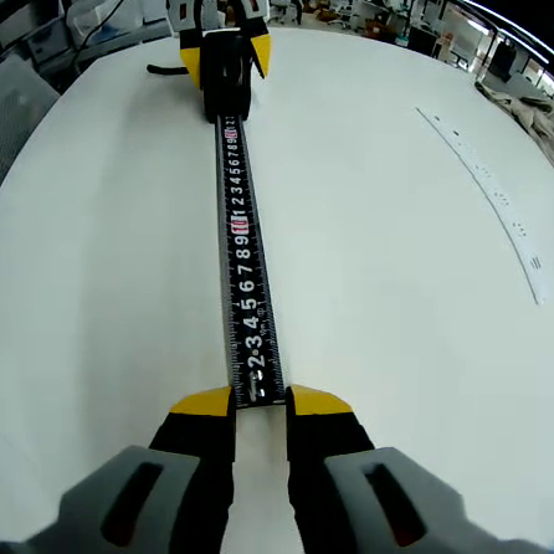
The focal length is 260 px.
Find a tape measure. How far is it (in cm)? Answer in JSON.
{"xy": [256, 374], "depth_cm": 11.5}
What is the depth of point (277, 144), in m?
0.21
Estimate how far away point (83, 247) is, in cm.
16.0
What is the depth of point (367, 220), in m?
0.18
